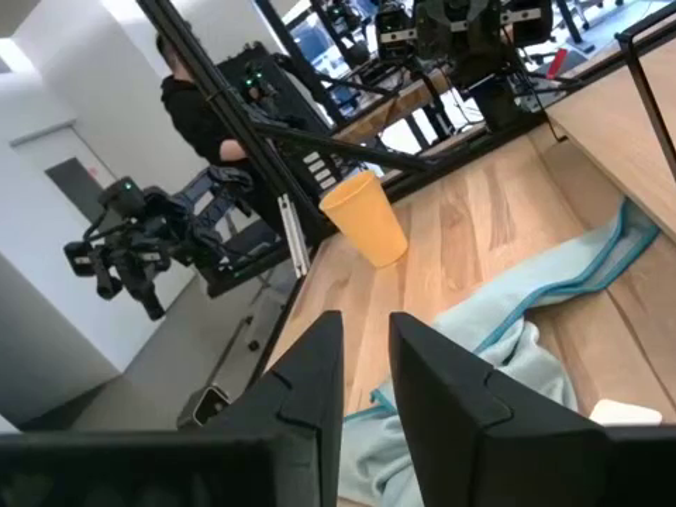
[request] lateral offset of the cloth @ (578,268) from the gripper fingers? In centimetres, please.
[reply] Right 17 centimetres
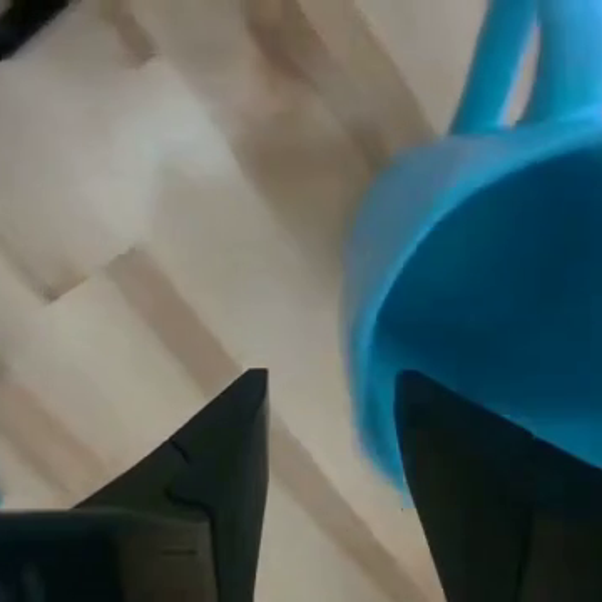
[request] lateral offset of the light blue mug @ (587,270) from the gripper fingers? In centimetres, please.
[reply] Right 8 centimetres
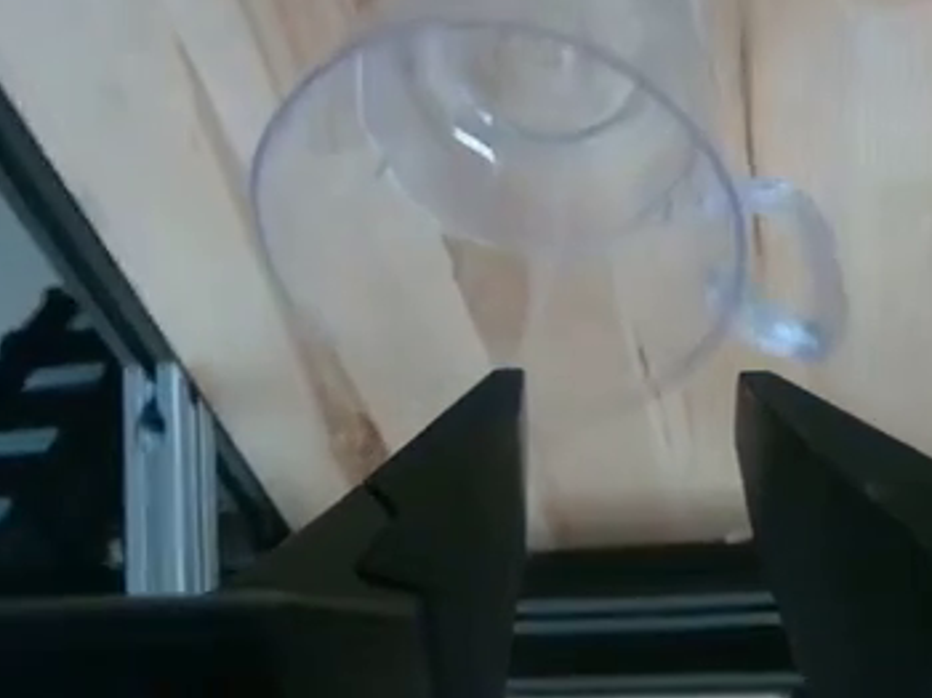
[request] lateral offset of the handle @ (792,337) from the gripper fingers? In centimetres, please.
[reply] Right 5 centimetres
